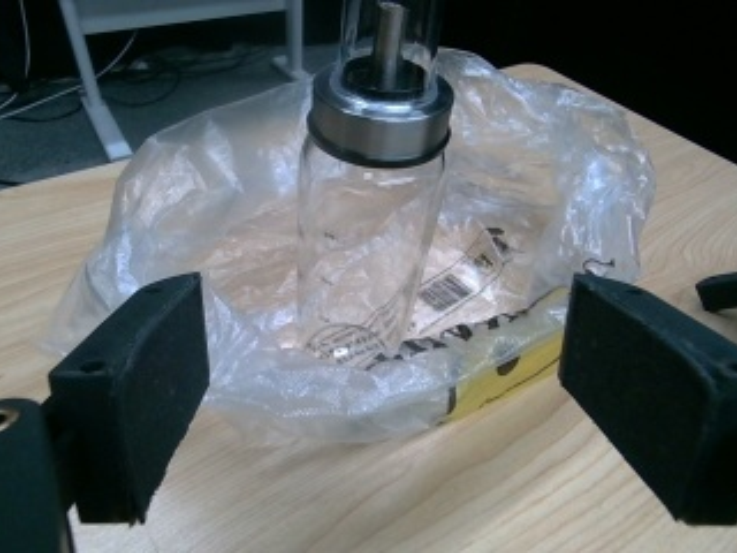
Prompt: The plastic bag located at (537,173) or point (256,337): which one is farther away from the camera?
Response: plastic bag located at (537,173)

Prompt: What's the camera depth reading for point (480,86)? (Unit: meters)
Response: 0.335

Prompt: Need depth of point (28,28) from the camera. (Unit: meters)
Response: 1.528

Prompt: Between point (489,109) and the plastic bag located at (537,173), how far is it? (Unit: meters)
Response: 0.071

